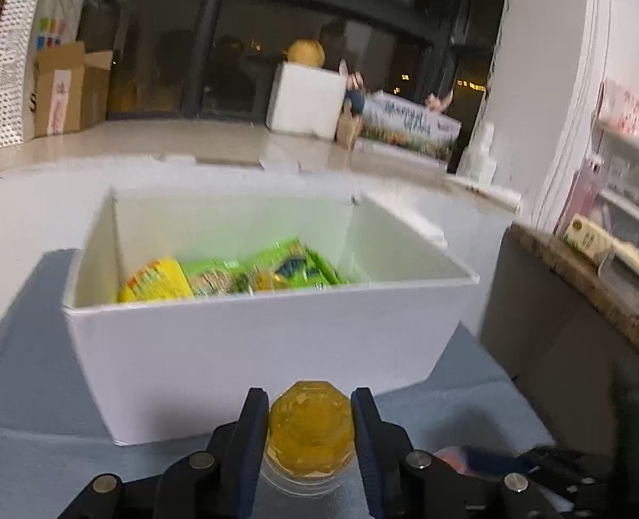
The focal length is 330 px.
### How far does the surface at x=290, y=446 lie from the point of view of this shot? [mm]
Somewhere near 97 millimetres.

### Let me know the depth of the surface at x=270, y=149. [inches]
Looks like 21 inches.

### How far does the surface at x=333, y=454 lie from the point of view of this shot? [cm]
Estimated at 10 centimetres.

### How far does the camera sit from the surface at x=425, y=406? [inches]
It's about 11 inches away.

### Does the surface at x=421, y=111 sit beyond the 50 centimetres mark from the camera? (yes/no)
Yes.

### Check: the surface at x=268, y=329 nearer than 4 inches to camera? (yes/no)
No.

